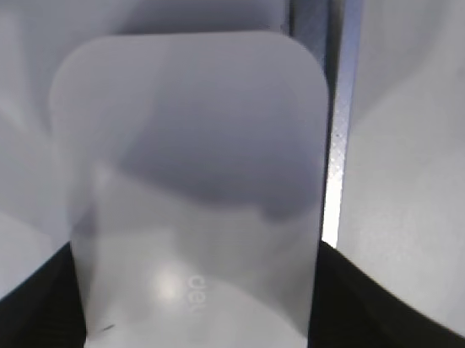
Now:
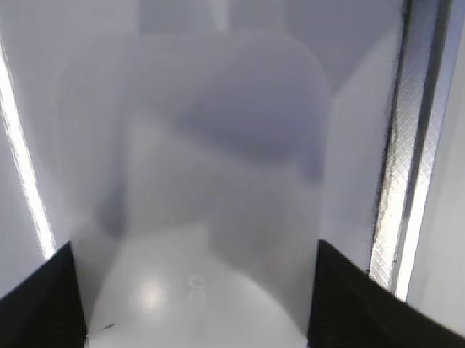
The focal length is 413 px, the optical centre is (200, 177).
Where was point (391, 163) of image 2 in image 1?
hidden
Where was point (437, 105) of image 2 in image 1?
[343, 86]
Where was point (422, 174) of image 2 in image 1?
[333, 177]
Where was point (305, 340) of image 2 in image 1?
on the gripper
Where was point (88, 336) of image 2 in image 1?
on the gripper
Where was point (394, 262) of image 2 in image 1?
hidden
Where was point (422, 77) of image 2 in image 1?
[321, 49]
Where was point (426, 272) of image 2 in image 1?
hidden
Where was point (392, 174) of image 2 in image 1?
hidden
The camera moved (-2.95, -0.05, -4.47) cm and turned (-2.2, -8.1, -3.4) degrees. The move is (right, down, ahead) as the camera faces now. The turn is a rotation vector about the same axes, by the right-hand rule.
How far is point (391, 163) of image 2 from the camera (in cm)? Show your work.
Same point in image 1: hidden, so can't triangulate
Depth ≈ 16.6 cm
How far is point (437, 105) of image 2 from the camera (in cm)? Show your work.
Same point in image 1: (343, 86)
Lens distortion: small
With the camera's turn undone = (343, 86) rotated by (2.2, 8.1, 3.4) degrees = (420, 74)
Shift in y = 74 - 105 = -31 px
Pixels from centre = 74 - 177 = -103 px
Depth = (focal length · move down - pixels from centre · move ahead) / shift = (413 · (-0.05) - (-103) · (-4.47)) / (-31) = (-20.65 - 460.41) / (-31) = -481.06 / (-31) = 15.5 cm
